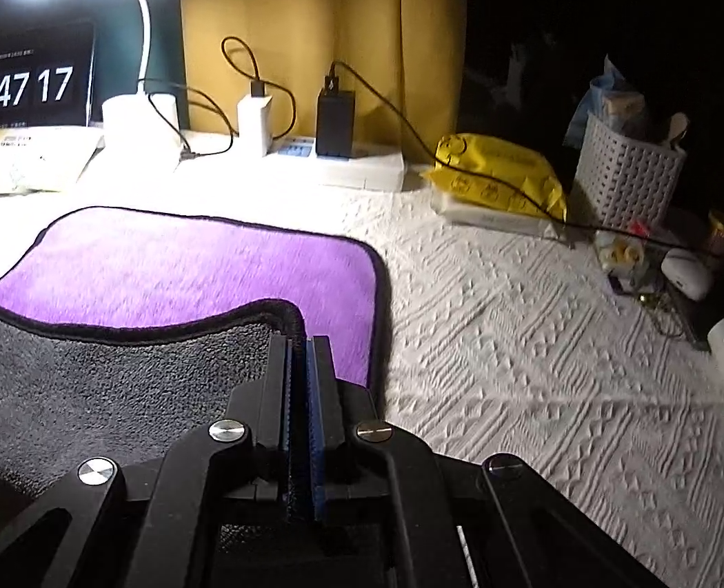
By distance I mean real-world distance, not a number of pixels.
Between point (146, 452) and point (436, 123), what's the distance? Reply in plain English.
From point (146, 452) to point (436, 123) it is 443 millimeters.
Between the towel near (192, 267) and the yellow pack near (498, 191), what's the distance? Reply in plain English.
From the towel near (192, 267) to the yellow pack near (498, 191) it is 276 millimeters.
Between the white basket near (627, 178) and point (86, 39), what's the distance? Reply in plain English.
From the white basket near (627, 178) to point (86, 39) it is 657 millimeters.
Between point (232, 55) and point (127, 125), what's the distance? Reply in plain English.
From point (232, 55) to point (127, 125) it is 148 millimeters.
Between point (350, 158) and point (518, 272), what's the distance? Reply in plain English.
From point (350, 158) to point (518, 272) it is 210 millimeters.
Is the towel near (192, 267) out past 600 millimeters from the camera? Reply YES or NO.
NO.
